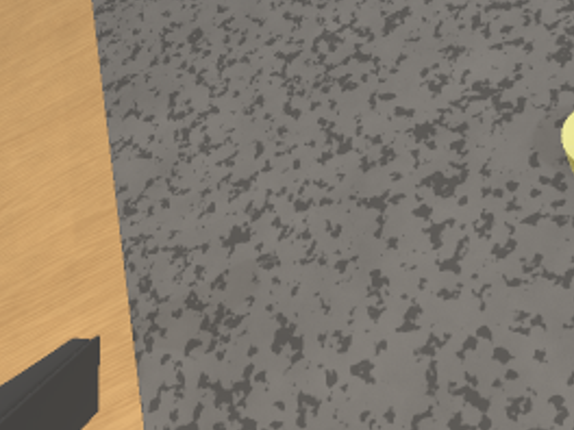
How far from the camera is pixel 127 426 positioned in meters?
1.321

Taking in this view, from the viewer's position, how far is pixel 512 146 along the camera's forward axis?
49.7cm

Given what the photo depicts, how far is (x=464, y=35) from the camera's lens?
21.98 inches

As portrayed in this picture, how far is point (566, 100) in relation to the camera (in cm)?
49.3

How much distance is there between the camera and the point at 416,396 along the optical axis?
45.5 centimetres

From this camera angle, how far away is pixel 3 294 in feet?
5.202

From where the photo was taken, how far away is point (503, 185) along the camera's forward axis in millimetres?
488

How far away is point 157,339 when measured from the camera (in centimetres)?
55.8
